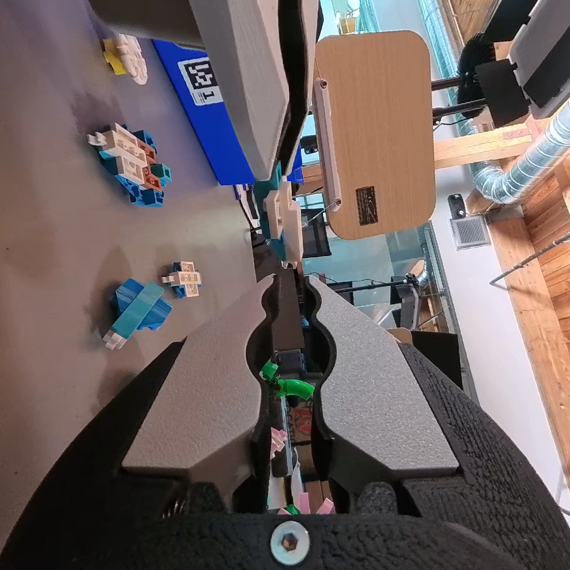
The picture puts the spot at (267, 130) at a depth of 111 millimetres.
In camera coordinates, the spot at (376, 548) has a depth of 46 millimetres.
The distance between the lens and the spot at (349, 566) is 45 millimetres.
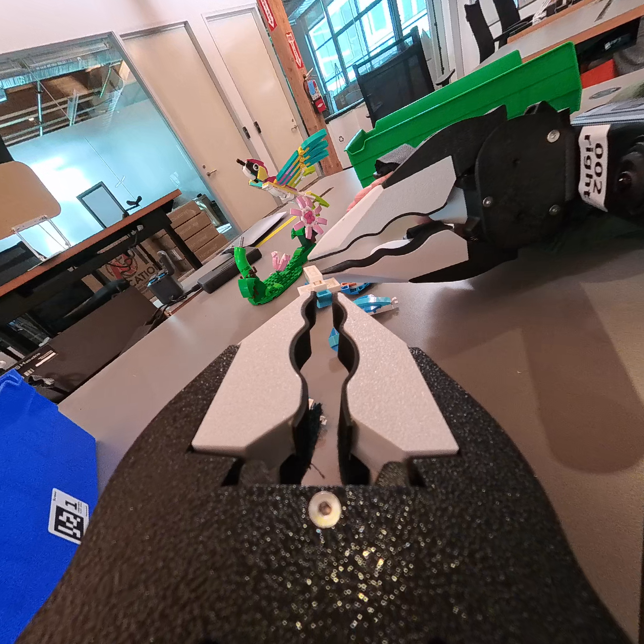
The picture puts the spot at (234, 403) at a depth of 74 millimetres.
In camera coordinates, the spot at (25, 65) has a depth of 2609 millimetres.
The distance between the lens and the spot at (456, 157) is 154 millimetres.
